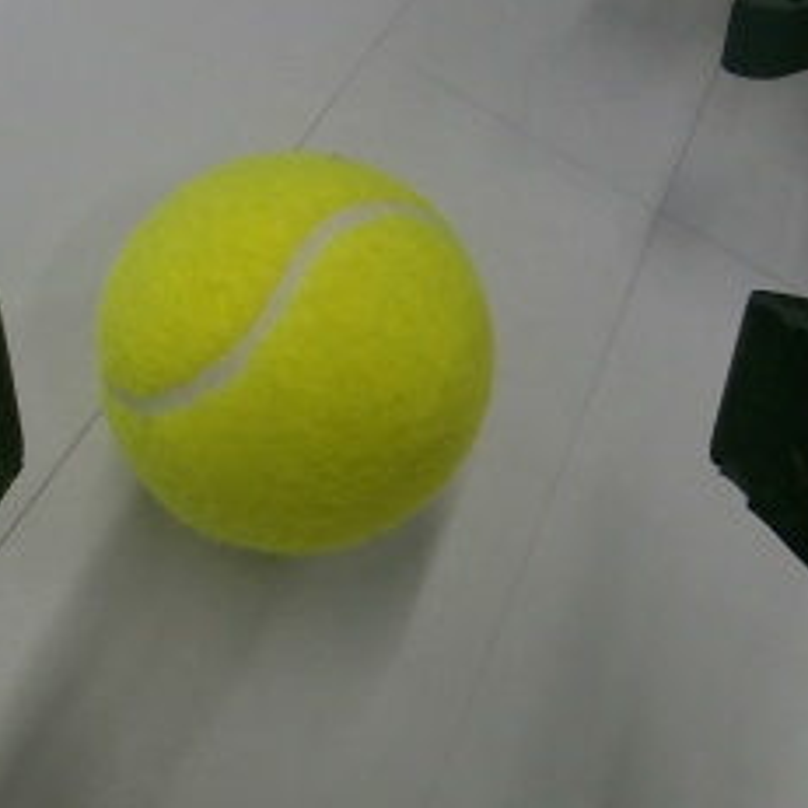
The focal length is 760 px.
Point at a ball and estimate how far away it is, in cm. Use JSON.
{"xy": [299, 348], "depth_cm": 10.0}
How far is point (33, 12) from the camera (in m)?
0.191
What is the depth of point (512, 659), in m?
0.153
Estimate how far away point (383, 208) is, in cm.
11.0
